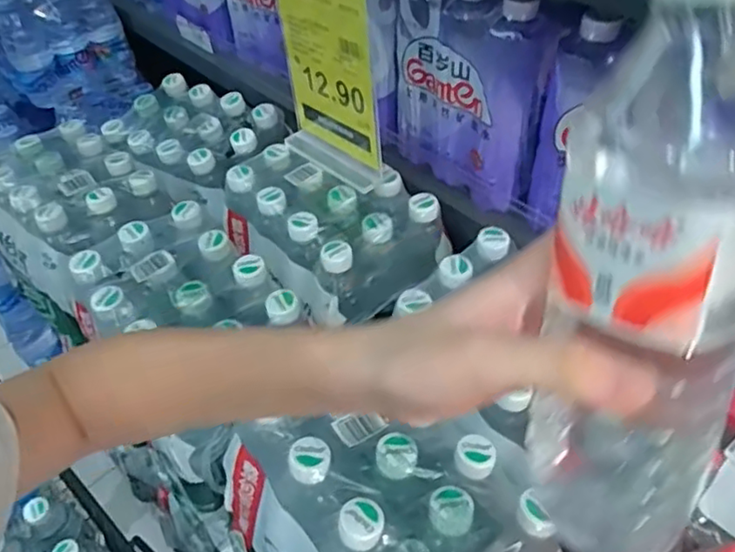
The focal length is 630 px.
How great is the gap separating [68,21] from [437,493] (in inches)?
45.23

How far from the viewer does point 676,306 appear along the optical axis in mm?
195

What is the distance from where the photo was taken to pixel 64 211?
0.759m

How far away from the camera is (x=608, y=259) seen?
0.203m

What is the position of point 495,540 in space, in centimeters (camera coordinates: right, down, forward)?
(9.0, 18.6, 45.6)

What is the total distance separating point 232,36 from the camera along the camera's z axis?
988 mm

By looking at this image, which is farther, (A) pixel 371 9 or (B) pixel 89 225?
(B) pixel 89 225

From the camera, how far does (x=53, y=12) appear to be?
1.145m

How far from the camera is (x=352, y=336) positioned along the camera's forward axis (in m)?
0.267

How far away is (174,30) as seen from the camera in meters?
1.139

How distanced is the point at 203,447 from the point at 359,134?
0.368 metres

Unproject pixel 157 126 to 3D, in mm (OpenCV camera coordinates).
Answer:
(-311, -221, 911)

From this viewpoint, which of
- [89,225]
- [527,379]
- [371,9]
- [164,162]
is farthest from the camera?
[164,162]

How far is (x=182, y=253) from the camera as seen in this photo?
66.8 centimetres

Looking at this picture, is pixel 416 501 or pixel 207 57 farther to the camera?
pixel 207 57

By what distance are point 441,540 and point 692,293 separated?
1.062 feet

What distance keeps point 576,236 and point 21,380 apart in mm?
296

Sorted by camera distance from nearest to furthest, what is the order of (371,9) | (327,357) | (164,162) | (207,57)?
1. (327,357)
2. (371,9)
3. (164,162)
4. (207,57)

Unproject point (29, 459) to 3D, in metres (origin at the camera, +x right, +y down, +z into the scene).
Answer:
(-0.184, 0.099, 0.342)

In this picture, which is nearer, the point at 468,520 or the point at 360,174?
the point at 468,520

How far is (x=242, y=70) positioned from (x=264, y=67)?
7.0cm

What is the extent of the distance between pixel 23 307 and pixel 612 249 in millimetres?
1079

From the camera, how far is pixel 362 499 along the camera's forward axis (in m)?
0.467
